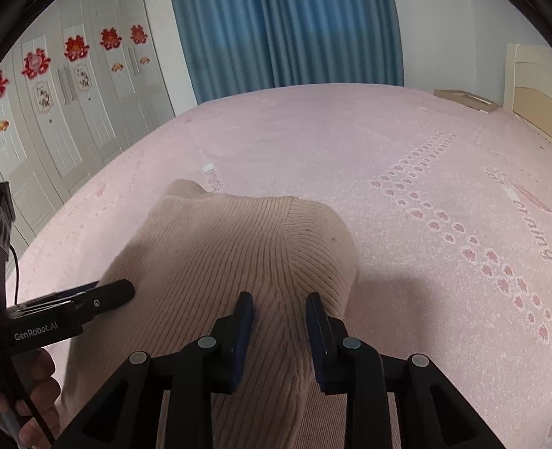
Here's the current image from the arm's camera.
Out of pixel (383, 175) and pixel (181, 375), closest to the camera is pixel (181, 375).
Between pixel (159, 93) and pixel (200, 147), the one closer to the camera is pixel (200, 147).
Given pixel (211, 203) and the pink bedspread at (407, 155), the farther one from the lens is the pink bedspread at (407, 155).
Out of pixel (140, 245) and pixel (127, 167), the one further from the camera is pixel (127, 167).
